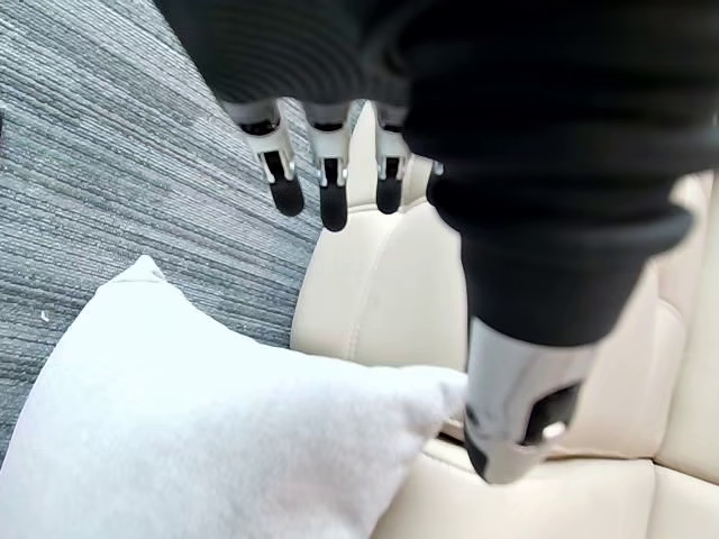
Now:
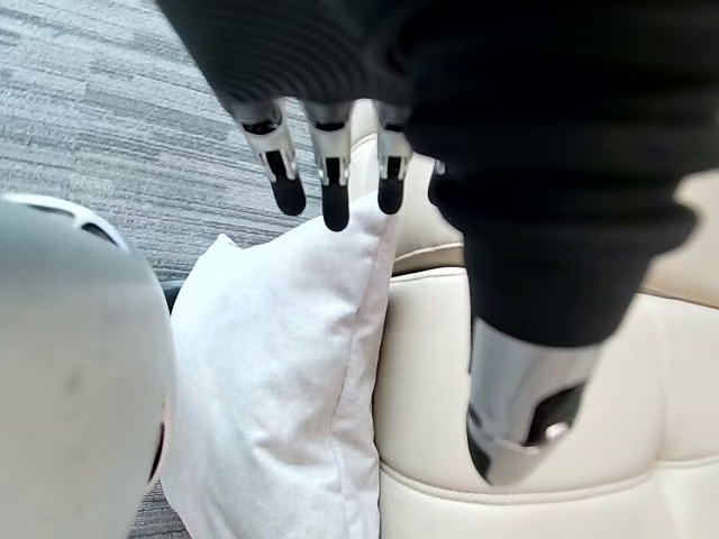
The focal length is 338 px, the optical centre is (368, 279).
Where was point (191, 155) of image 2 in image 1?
[132, 133]
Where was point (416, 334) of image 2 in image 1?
out of view
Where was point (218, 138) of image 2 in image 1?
[180, 121]
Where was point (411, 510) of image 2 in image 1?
out of view
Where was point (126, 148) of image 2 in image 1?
[29, 93]
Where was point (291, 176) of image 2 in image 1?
on the gripper
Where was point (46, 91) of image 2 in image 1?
out of view
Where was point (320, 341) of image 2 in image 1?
out of view
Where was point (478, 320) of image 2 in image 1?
on the gripper
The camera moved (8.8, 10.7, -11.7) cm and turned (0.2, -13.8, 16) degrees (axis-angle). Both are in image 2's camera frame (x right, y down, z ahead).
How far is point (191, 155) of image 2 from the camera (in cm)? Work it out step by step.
Match in image 1: (132, 133)
Lens distortion: small
Without the rotation = (132, 133) rotated by (-0.2, 13.8, -16) degrees = (211, 204)
Parallax in y = 204 - 155 = 49 px
Pixels from centre = 204 - 279 = -75 px
Depth = (focal length * move down - pixels from centre * move ahead) / parallax = (338 * 10.7 - (-75) * (-11.7)) / 49 = (3616.6 - 877.5) / 49 = 2739.1 / 49 = 55.9 cm
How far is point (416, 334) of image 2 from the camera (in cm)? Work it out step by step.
Match in image 1: out of view, so can't triangulate
Depth by eye: about 30.8 cm
